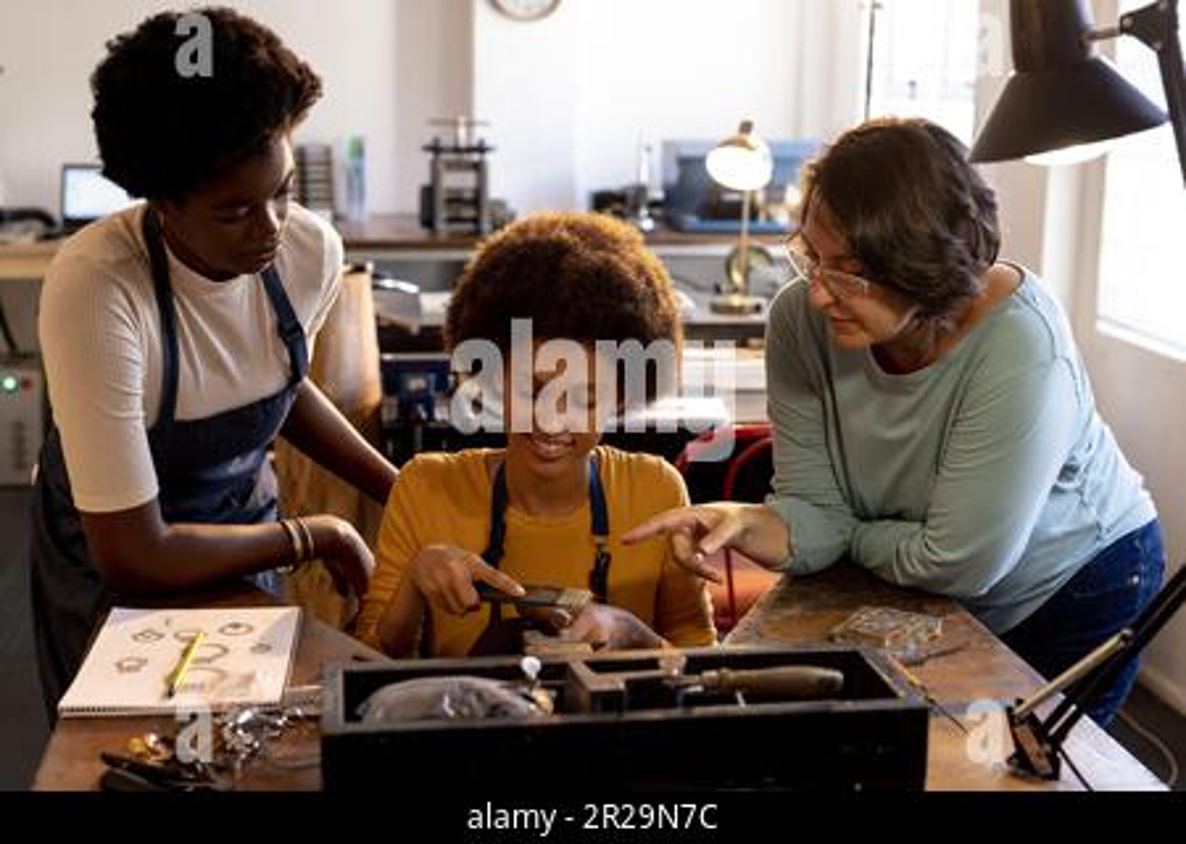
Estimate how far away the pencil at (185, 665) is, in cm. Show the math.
Edge pixels: (200, 632), (166, 696)
Real span across the line of sight ≈ 6.8 cm
Span in pixels = sqrt((200 - 166)^2 + (696 - 632)^2) = 72 px
Focal length ≈ 1560 px
Distance = focal length * real span / span in pixels = 1560 * 6.8 / 72 = 147.3 cm
